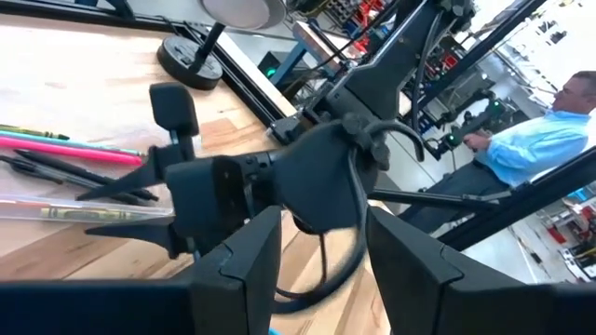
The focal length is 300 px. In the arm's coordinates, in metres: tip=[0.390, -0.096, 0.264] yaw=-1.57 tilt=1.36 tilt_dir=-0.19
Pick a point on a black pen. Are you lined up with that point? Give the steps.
Black pen: pixel (23, 167)
Spot straight below the gripper: below the picture
Offset right in the picture ≈ -0.157 m
Offset up in the picture ≈ 0.164 m
Picture right, in the arm's axes = (cos(yaw), sin(yaw)) = (cos(-1.57), sin(-1.57)) = (0.001, -1.000)
Picture up, in the arm's axes = (-sin(yaw), cos(yaw)) = (1.000, 0.001)
Move = offset right × picture right + offset up × picture up = -0.157 × (0.001, -1.000) + 0.164 × (1.000, 0.001) = (0.164, 0.157) m
Target = tip + move = (0.390, -0.096) + (0.164, 0.157) = (0.554, 0.061) m
Distance to move = √(0.164² + 0.157²) = 0.227 m
Lined up (within 0.02 m)? 0.227 ≥ 0.02, so no
